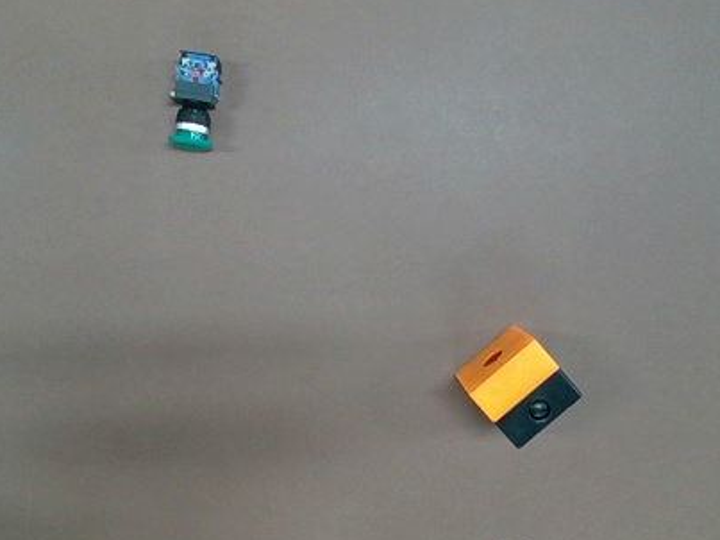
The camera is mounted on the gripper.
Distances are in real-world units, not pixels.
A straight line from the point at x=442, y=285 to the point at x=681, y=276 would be 22.2 centimetres long.
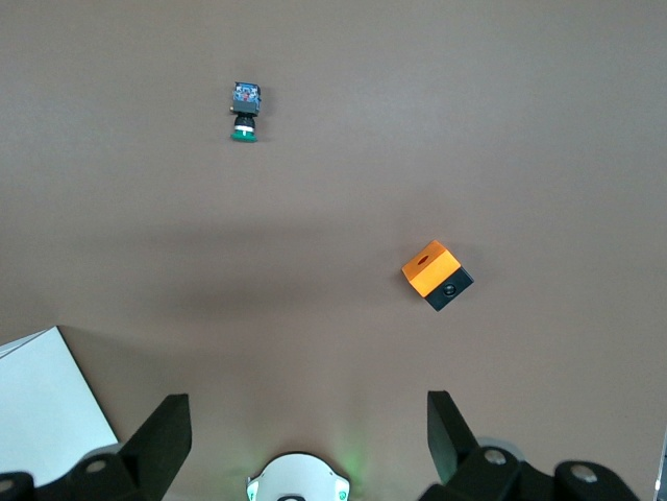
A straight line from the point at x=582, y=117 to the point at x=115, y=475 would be 71.0 centimetres long.
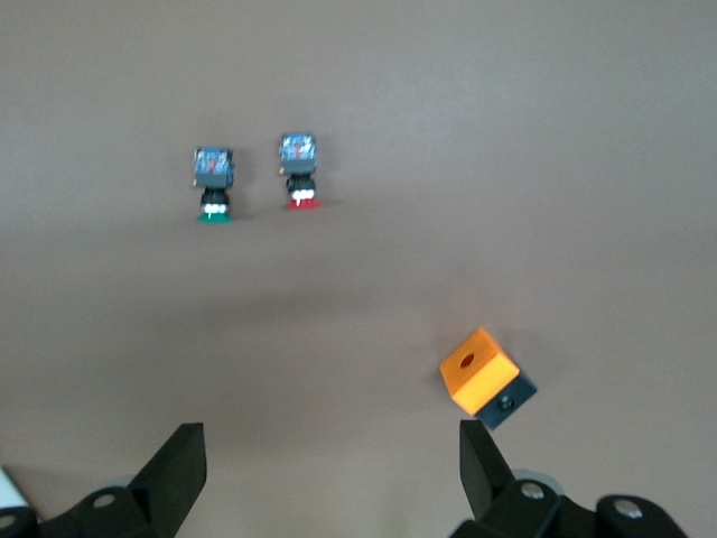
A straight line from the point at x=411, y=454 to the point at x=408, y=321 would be 19.1 centimetres long.
